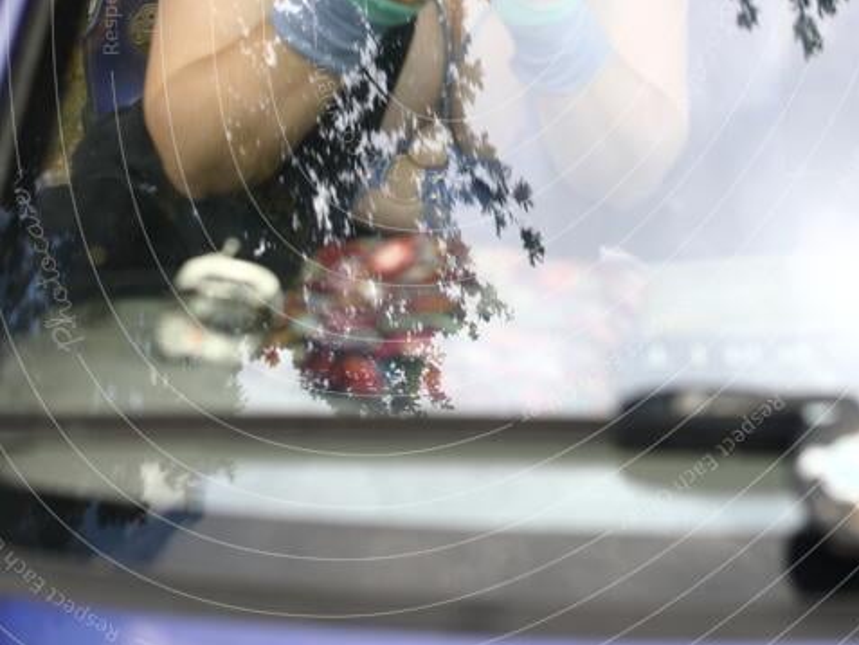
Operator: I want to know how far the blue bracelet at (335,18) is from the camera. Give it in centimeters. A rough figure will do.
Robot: About 158 cm from the camera.
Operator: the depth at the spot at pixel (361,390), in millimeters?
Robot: Around 1464 mm.
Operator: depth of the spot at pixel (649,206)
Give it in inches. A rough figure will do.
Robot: About 59 in from the camera.
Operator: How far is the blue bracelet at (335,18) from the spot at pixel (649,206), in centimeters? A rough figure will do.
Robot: About 23 cm apart.
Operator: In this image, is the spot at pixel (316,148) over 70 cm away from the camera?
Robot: Yes
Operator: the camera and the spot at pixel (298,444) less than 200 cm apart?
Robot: Yes
